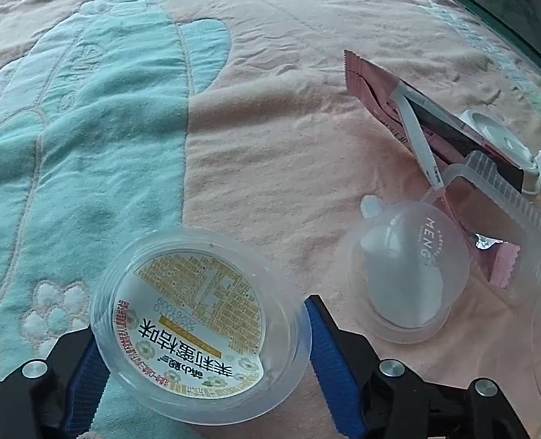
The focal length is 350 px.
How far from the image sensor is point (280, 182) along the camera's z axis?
186 millimetres

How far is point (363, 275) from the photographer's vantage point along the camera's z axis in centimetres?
14.8

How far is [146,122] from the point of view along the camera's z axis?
0.624 feet

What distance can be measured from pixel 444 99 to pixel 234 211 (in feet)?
0.761

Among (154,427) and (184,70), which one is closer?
(154,427)

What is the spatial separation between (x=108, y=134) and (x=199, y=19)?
0.176 metres

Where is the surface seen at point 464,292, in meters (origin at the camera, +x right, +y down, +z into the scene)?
(0.108, 0.039, 0.167)

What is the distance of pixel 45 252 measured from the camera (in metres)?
0.138

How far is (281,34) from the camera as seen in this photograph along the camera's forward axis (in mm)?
286

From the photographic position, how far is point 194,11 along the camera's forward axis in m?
0.295

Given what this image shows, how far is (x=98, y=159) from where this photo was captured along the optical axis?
0.174 metres

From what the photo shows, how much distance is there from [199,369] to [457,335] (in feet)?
0.424

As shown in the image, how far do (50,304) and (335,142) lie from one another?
0.183 metres

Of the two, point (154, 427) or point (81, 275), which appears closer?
point (154, 427)

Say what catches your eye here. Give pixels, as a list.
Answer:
- round clear plastic cup (200,330)
- domed clear lid (409,276)

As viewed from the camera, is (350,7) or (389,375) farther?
(350,7)

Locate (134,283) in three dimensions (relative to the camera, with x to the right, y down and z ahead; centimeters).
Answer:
(-4.2, 2.0, 10.1)

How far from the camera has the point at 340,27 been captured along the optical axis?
1.050ft
